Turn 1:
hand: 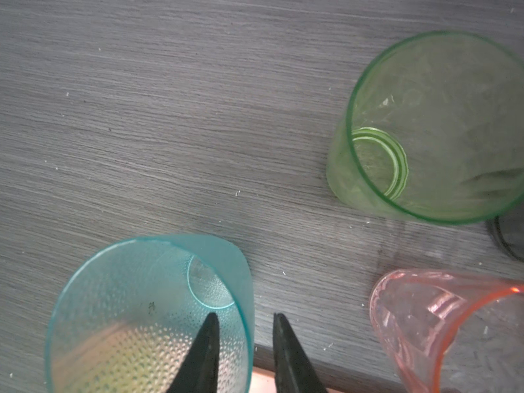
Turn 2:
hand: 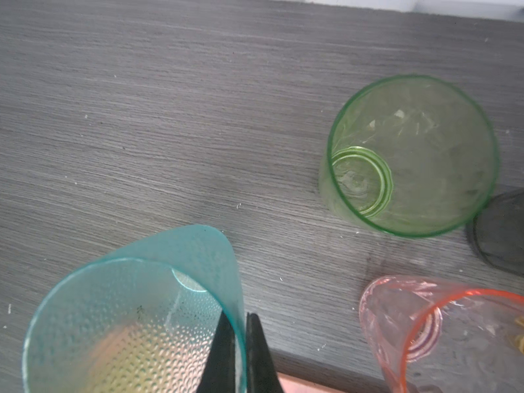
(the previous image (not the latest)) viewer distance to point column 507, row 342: 6.8 in
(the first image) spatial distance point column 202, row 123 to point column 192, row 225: 3.5 in
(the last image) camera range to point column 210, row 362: 2.4 in
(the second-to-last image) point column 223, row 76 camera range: 8.2 in
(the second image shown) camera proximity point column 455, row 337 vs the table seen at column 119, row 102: Point column 455, row 337
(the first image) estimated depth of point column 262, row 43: 8.3 in
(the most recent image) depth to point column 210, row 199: 8.6 in
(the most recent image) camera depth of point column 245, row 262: 8.2 in
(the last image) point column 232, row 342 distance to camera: 2.7 in
